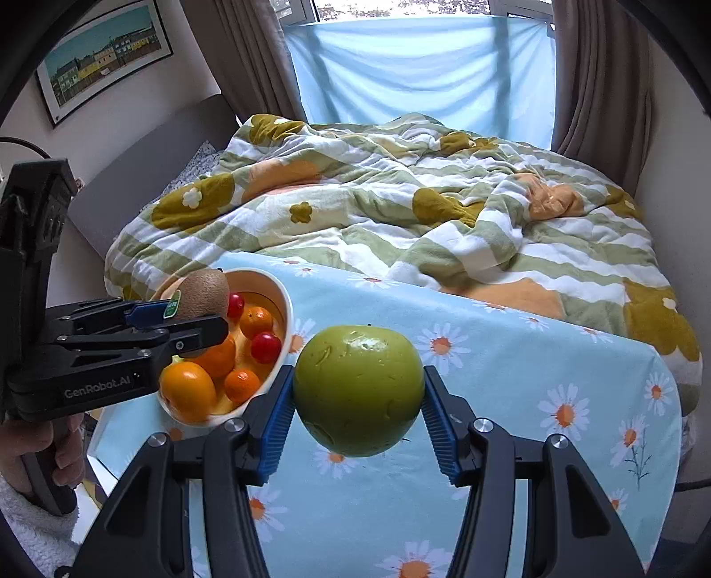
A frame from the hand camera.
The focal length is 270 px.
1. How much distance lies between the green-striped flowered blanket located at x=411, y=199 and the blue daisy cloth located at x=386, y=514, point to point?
approx. 0.629 m
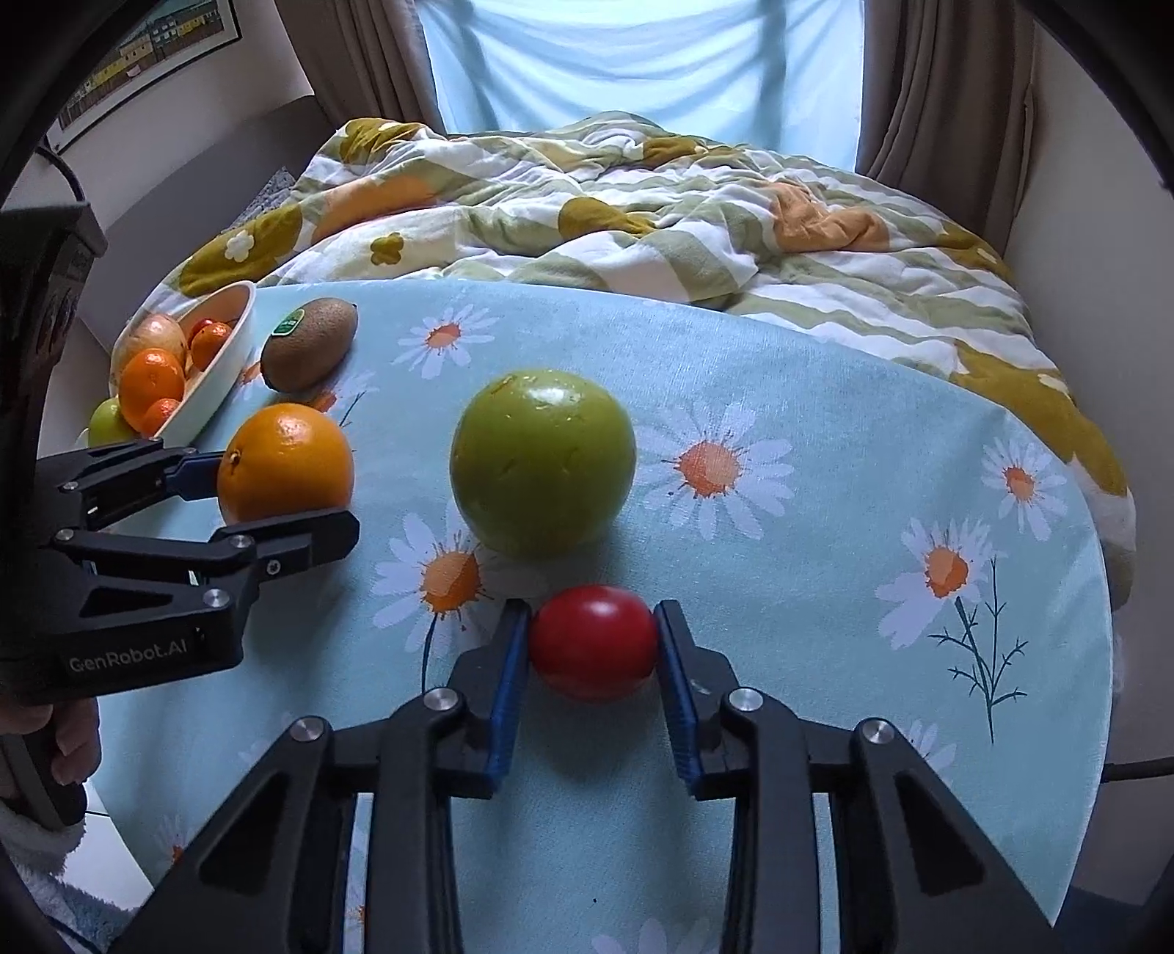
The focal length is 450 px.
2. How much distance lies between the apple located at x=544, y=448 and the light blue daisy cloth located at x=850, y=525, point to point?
approx. 0.108 m
